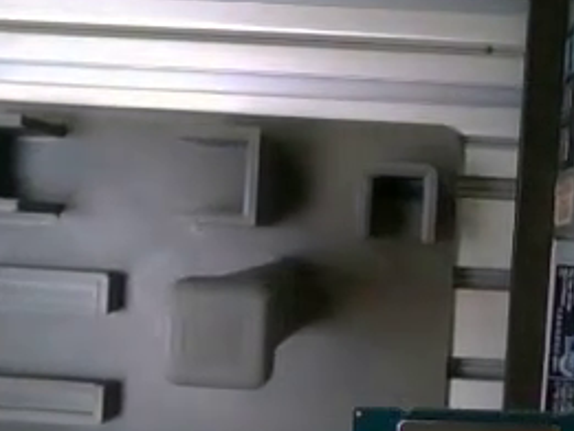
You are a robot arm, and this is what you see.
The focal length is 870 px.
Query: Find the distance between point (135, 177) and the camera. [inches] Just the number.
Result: 15.2
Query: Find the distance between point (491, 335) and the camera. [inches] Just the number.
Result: 14.5
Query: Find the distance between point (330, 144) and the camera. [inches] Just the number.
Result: 14.7
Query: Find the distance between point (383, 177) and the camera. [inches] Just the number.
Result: 13.2
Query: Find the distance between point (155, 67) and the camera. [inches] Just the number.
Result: 15.4
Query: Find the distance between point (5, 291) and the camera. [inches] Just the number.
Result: 15.1
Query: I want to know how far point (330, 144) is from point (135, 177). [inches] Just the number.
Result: 3.3
